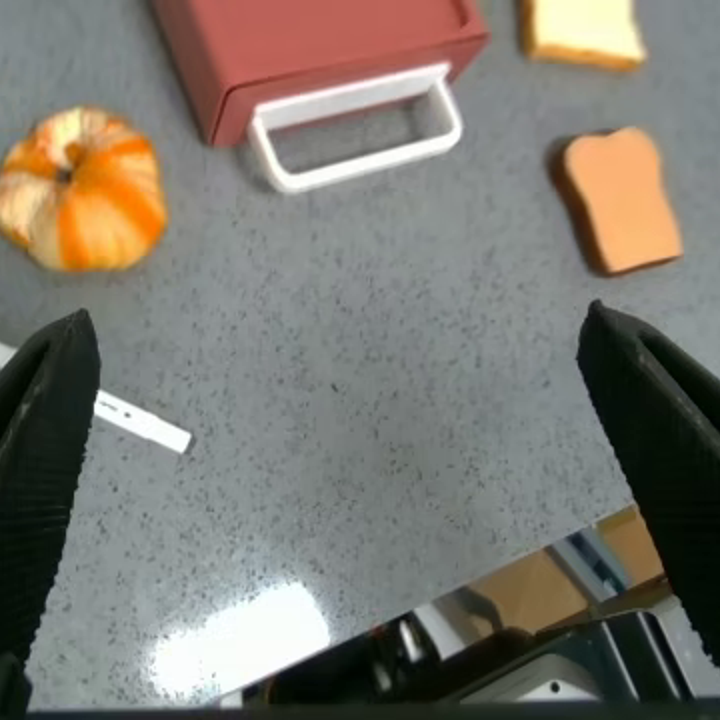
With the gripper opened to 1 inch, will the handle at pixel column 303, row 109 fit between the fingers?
nope

